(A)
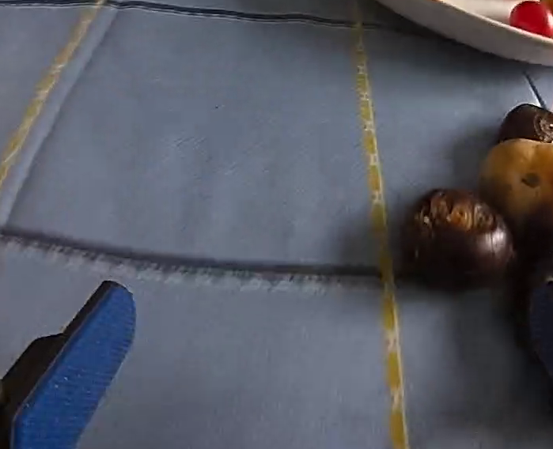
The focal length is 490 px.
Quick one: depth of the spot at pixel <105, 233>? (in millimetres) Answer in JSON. {"estimate_mm": 173}
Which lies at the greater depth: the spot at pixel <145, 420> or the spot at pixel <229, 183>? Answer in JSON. {"estimate": "spot at pixel <229, 183>"}
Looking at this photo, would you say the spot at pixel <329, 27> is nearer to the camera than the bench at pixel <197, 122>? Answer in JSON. {"estimate": false}
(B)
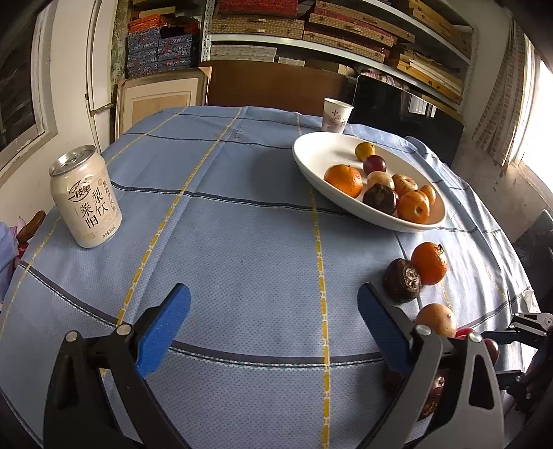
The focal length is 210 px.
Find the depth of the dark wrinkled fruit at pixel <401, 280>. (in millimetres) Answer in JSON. {"estimate_mm": 159}
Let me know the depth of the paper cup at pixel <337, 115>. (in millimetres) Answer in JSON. {"estimate_mm": 424}
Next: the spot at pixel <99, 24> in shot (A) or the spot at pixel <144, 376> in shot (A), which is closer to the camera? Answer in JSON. {"estimate": "spot at pixel <144, 376> in shot (A)"}
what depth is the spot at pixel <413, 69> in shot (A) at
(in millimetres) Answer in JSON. {"estimate_mm": 247}
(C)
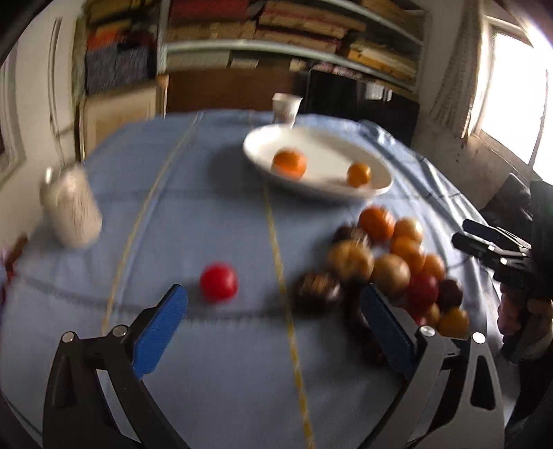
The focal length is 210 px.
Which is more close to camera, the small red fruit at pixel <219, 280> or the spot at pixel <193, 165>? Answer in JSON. {"estimate": "small red fruit at pixel <219, 280>"}
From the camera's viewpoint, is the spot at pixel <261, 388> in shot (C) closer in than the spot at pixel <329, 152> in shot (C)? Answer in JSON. {"estimate": true}
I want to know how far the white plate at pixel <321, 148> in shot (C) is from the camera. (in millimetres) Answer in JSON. {"estimate_mm": 409}
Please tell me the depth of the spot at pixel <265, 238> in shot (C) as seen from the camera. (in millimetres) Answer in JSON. {"estimate_mm": 220}
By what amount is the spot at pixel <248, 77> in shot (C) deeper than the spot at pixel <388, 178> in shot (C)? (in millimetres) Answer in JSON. {"estimate_mm": 732}
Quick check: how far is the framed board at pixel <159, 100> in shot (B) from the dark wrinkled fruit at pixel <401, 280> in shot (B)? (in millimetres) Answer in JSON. {"estimate_mm": 1404}
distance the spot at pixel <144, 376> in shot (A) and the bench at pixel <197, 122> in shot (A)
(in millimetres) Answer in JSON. {"estimate_mm": 114}
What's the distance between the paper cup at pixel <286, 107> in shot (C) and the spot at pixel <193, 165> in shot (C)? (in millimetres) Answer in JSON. {"estimate_mm": 289}
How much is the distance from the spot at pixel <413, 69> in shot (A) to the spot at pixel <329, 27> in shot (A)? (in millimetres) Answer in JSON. {"estimate_mm": 56}
